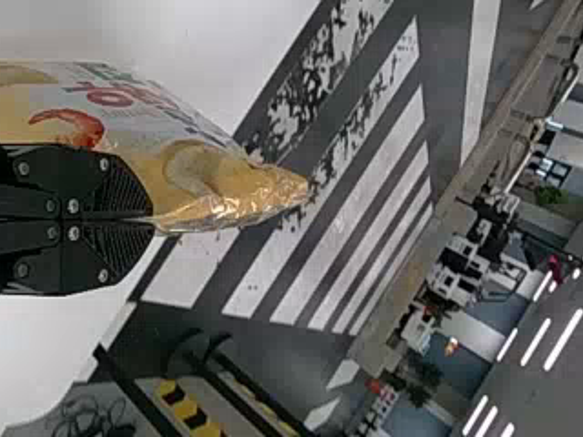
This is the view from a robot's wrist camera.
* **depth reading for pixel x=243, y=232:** 2.16 m
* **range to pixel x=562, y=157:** 13.34 m
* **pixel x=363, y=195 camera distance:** 3.41 m
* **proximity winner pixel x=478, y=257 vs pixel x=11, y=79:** Pixel x=11, y=79
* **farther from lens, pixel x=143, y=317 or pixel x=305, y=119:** Pixel x=305, y=119
